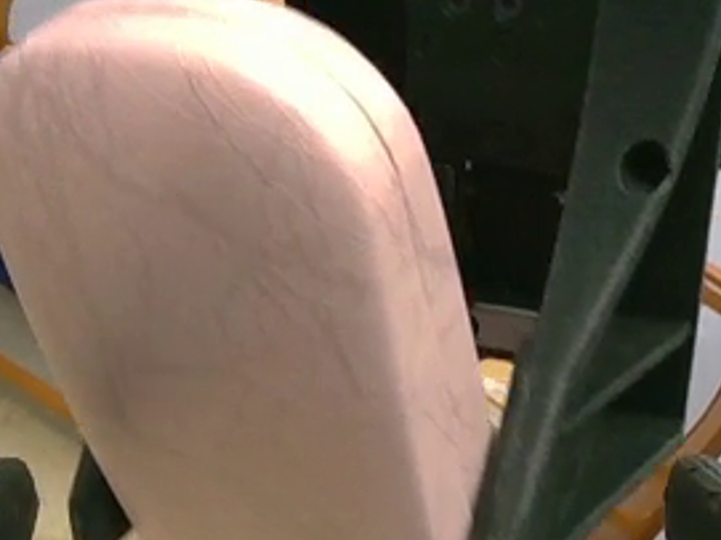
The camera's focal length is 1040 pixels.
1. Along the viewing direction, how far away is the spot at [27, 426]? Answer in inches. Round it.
approx. 25 in
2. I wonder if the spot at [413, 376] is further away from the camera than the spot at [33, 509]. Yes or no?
no
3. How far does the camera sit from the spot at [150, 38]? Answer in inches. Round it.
approx. 5 in
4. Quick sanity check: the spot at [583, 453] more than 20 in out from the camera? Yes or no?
no
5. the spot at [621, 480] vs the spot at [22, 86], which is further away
the spot at [621, 480]
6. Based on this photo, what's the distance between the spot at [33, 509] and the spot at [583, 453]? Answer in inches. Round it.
approx. 4 in
